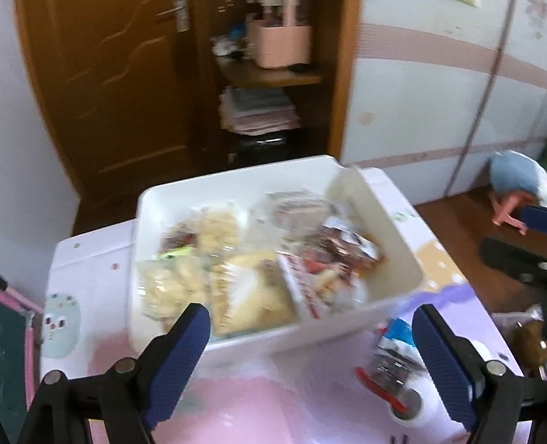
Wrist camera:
Prompt: I'm checking: the spot at pixel (493, 36) further than 20 inches from the camera?
Response: Yes

Prompt: Tell me if the white tray seen at (160, 205) is farther away than the pink cartoon table cover seen at (263, 437).
Response: Yes

Prompt: How far does the camera sit from the spot at pixel (364, 35)?
Response: ~26.3 inches

